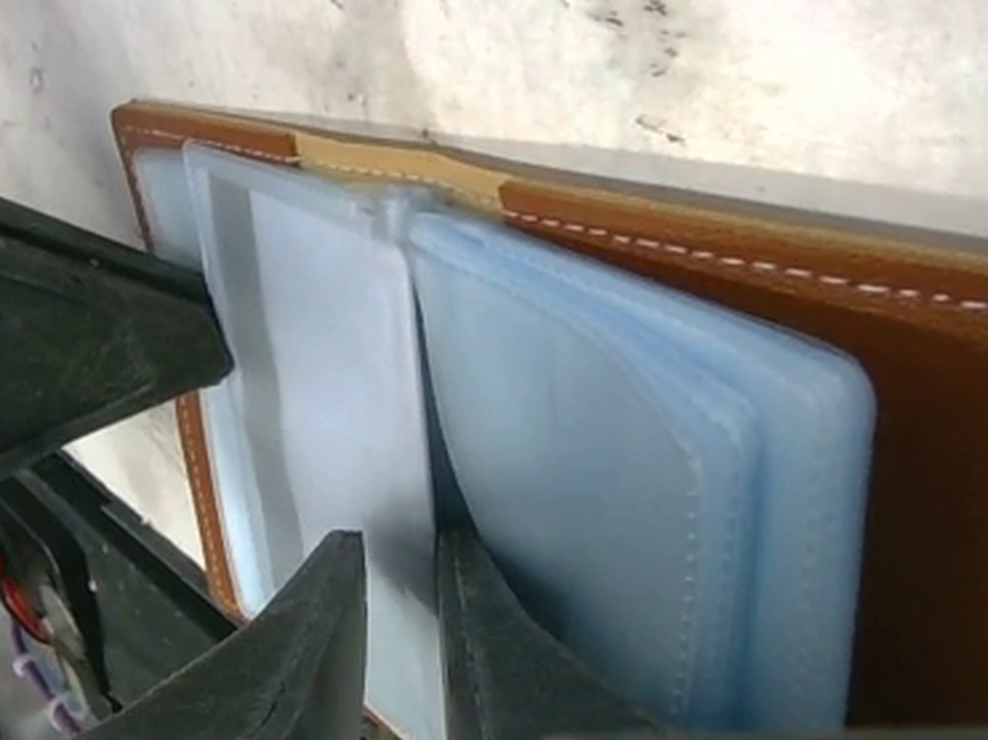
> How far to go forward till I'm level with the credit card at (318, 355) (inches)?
0.7 in
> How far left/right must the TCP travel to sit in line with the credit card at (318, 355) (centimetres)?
left 1.1 cm
